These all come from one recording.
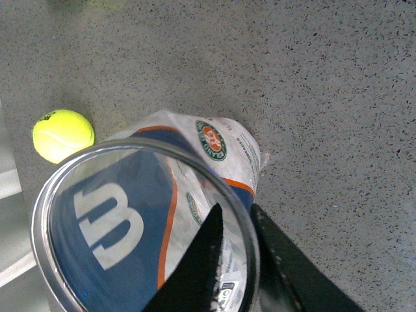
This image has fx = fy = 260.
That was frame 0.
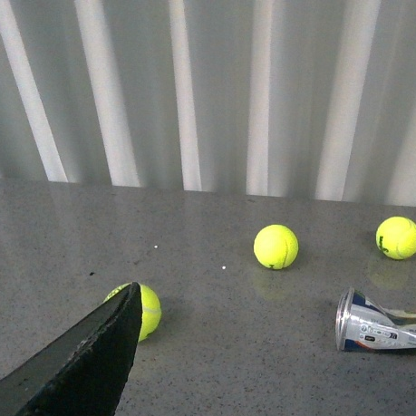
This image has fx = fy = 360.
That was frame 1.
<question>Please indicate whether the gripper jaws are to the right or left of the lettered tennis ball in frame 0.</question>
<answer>Right.</answer>
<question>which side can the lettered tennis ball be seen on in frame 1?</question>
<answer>Right.</answer>
